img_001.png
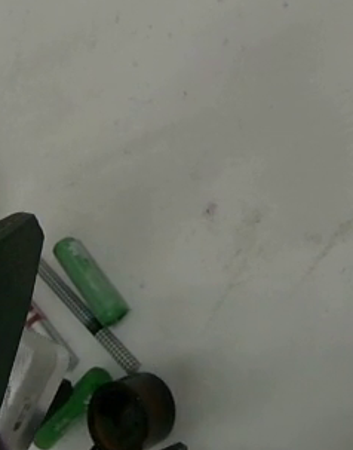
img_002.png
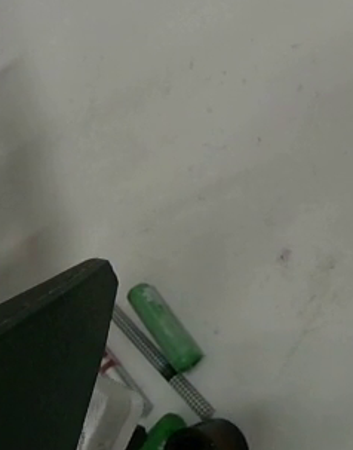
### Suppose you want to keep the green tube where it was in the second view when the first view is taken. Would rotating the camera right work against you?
Yes

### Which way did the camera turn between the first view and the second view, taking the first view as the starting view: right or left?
Left

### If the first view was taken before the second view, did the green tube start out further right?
No

